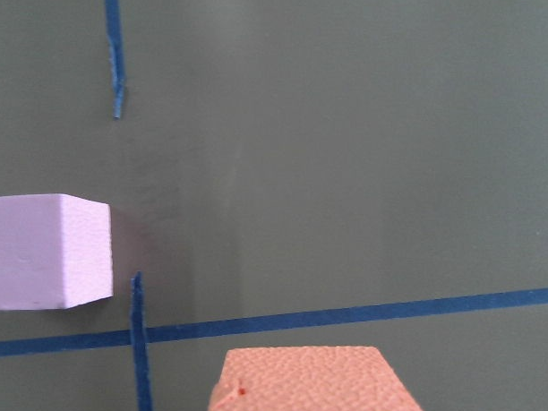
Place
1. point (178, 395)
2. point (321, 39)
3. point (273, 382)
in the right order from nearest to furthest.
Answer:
point (273, 382) < point (178, 395) < point (321, 39)

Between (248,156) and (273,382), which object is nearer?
(273,382)

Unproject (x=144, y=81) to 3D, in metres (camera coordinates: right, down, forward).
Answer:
(-0.088, -0.085, 0.286)

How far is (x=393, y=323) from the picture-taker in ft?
0.88

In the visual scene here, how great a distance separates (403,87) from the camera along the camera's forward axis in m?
0.28

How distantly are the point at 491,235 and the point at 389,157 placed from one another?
84 mm

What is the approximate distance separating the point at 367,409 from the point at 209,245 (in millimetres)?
196

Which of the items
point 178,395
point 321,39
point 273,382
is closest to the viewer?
point 273,382

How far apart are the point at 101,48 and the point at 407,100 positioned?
21.3cm

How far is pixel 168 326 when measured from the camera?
0.885ft

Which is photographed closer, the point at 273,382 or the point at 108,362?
the point at 273,382

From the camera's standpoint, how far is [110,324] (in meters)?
0.27

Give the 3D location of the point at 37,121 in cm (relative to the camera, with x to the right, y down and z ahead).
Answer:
(-16.1, -5.7, 28.4)

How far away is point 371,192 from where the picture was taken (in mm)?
276

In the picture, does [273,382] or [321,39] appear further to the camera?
[321,39]

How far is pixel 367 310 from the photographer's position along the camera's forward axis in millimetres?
269

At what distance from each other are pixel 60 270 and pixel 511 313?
27.2 cm

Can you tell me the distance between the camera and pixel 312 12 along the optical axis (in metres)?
0.29

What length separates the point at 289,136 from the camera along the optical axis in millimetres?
281

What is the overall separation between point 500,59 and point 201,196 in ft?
0.74

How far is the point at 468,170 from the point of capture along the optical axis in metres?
0.28

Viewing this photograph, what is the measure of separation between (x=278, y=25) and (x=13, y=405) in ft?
1.00

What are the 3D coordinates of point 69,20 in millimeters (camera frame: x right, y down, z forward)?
(-143, -129, 291)
